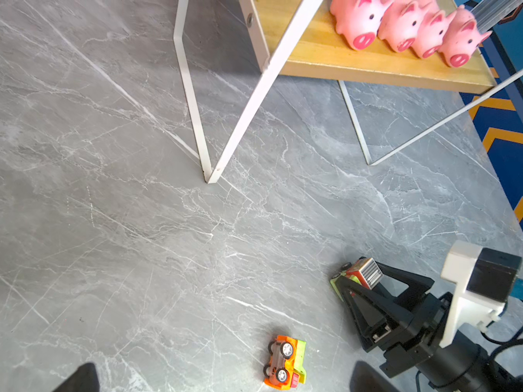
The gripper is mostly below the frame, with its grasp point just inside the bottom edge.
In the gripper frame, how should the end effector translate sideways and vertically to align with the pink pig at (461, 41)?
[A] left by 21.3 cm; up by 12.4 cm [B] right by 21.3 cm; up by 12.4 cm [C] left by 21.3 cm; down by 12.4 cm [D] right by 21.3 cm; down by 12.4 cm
[B] right by 21.3 cm; up by 12.4 cm
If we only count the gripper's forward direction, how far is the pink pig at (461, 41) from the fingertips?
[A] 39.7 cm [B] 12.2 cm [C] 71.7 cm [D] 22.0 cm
[D] 22.0 cm
